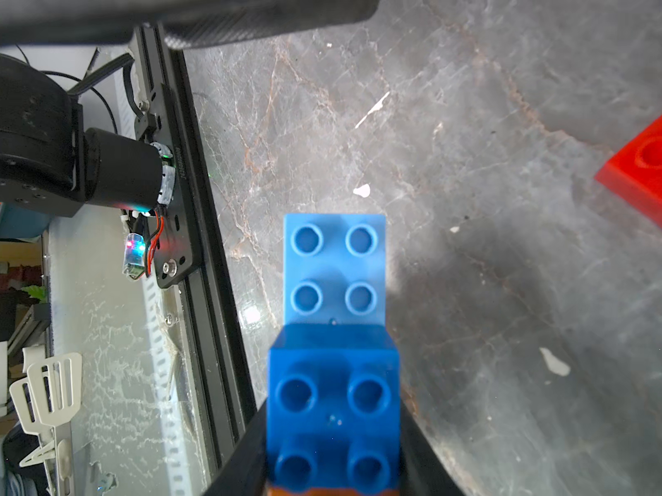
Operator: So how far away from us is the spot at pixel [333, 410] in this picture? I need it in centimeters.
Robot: 6.9 cm
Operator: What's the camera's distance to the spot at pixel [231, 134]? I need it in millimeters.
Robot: 240 mm
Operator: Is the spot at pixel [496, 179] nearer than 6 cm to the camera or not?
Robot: no
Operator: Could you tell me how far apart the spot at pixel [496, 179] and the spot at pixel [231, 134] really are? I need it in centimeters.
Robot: 20.7 cm
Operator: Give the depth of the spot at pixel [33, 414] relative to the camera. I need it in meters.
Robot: 0.442 m
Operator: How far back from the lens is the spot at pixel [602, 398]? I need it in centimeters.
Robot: 10.4 cm
